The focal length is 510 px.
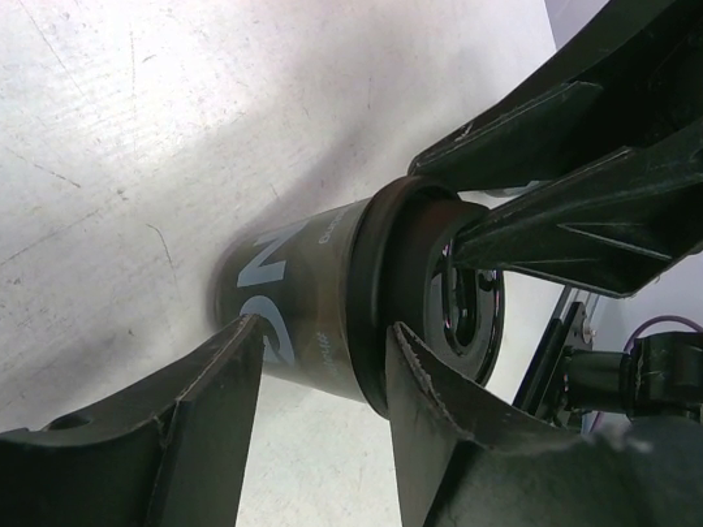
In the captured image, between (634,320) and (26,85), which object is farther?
(634,320)

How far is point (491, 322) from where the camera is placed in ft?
0.649

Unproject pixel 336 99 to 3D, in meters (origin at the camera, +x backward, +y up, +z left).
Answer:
(-0.297, 0.095, 0.009)

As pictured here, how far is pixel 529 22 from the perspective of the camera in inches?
21.42

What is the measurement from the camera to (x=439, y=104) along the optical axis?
38.9cm

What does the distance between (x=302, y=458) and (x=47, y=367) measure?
0.443 feet

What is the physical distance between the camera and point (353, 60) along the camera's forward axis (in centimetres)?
31.2

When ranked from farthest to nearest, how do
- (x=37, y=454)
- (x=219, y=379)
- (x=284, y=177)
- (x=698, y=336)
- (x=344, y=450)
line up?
1. (x=698, y=336)
2. (x=344, y=450)
3. (x=284, y=177)
4. (x=219, y=379)
5. (x=37, y=454)

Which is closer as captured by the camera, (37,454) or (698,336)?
(37,454)

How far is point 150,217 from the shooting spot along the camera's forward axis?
205 mm

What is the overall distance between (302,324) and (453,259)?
5.4 cm

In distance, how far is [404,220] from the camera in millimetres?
163

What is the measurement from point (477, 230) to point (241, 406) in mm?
94

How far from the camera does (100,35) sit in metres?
0.194

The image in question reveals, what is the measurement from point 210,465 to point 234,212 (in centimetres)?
15.9

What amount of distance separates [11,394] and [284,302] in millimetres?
95

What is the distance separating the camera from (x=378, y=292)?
0.500ft

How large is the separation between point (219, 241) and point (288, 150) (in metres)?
0.067

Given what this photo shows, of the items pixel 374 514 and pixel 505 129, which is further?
pixel 374 514

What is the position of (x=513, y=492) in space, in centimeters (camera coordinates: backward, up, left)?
(-4.7, -2.1, -1.5)

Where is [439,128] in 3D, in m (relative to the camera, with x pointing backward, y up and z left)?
(-0.385, 0.101, -0.065)

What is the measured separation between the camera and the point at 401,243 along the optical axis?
15.8cm

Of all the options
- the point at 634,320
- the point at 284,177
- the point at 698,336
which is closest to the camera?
the point at 284,177
